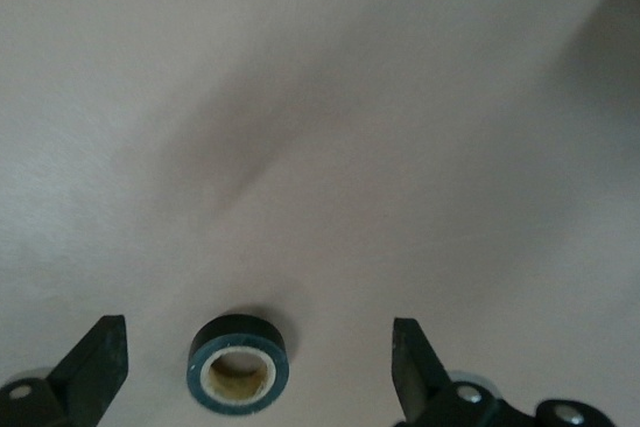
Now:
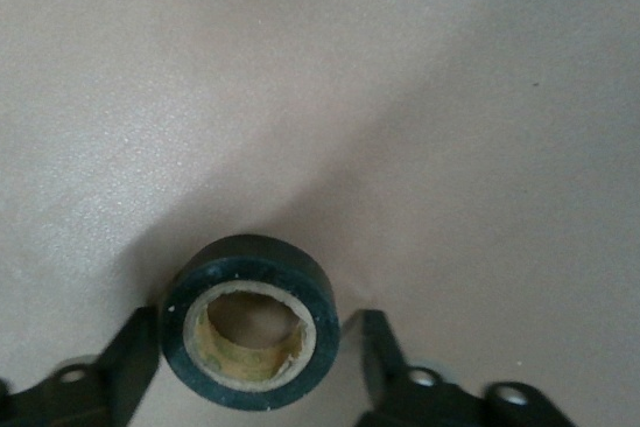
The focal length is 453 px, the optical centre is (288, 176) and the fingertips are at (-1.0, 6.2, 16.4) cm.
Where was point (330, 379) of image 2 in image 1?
[285, 393]
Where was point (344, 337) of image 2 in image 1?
[291, 369]
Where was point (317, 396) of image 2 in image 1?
[279, 402]
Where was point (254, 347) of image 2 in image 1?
[239, 377]
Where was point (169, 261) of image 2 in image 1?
[180, 337]
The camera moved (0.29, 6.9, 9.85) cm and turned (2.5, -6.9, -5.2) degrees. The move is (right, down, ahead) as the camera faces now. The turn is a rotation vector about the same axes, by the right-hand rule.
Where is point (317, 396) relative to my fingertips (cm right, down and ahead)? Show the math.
Same point in image 1: (279, 402)
Lens distortion: small, but the point shifts too little to triangulate reliably
Depth ≈ 15.6 cm
Right of the camera = (x - centre x) · depth / focal length = (317 - 288) · 15.6 / 453 = 1.0 cm
Down from the camera = (y - centre y) · depth / focal length = (396 - 176) · 15.6 / 453 = 7.6 cm
From the fingertips = (right, down, depth) - fingertips = (1.0, 7.6, 15.6) - (-1.0, 6.2, 16.4) = (2.0, 1.4, -0.8) cm
Between the fingers? maybe
